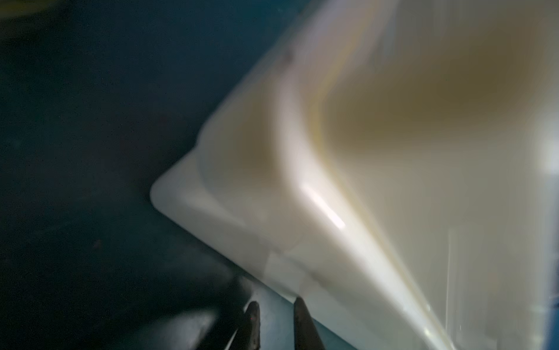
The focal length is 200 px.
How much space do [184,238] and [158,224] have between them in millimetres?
11

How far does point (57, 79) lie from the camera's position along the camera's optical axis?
0.194ft

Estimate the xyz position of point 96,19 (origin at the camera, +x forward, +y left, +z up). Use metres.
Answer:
(0.067, 0.060, 0.048)

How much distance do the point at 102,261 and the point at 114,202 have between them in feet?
0.06

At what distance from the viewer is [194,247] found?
78mm

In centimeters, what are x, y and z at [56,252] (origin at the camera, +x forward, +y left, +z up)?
(5.4, 6.3, -2.0)

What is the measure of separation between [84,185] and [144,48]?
0.05 meters

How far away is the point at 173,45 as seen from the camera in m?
0.08

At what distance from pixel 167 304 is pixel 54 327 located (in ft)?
0.09

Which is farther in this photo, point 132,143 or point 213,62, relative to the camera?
point 213,62

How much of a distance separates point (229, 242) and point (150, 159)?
0.04 m

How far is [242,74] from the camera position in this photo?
0.11 metres

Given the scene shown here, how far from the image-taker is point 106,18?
0.228ft

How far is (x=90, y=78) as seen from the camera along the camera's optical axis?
64 millimetres

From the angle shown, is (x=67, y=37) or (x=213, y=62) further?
(x=213, y=62)

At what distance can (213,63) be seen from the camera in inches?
3.77

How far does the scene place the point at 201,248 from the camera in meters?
0.08

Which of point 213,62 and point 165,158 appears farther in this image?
point 213,62

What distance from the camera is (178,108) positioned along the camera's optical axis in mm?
82

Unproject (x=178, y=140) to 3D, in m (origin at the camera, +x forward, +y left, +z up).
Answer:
(0.080, 0.041, 0.013)
